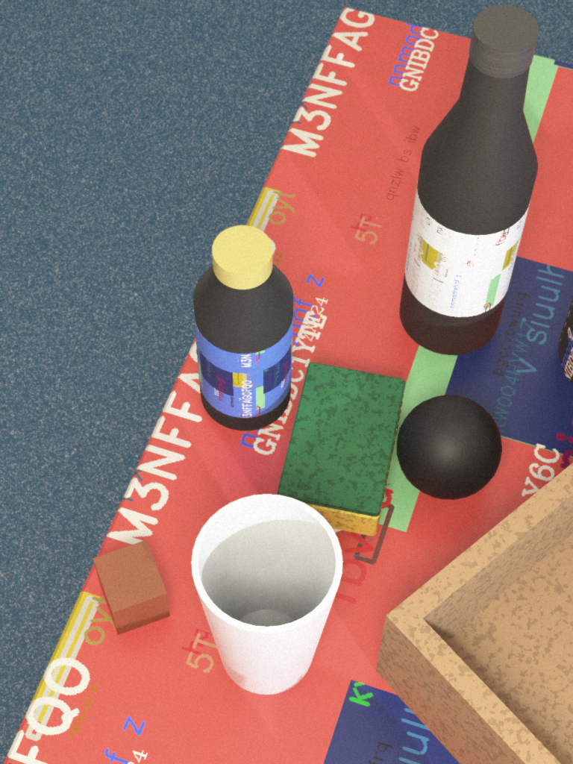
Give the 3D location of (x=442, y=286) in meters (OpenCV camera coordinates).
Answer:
(0.086, -0.052, 0.770)

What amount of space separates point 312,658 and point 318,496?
0.084 m

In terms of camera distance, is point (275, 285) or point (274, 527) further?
point (275, 285)

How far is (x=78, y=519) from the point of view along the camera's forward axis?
5.029ft

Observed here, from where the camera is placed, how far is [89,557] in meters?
1.509

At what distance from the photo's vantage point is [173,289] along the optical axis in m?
1.696

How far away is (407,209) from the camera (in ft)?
2.888

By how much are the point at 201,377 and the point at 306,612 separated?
14.7cm

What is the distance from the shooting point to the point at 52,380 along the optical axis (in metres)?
1.626

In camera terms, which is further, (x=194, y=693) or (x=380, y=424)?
(x=380, y=424)

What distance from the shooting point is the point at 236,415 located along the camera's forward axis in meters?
0.780

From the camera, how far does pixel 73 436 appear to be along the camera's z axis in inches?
62.50

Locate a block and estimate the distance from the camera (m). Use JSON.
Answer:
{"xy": [132, 587], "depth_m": 0.712}

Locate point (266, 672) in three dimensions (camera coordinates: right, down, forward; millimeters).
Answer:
(-10, 140, 675)

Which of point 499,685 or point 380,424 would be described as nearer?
point 499,685

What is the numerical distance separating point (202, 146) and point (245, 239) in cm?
114.5

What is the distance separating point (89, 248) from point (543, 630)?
1.103m

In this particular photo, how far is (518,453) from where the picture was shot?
79.0cm
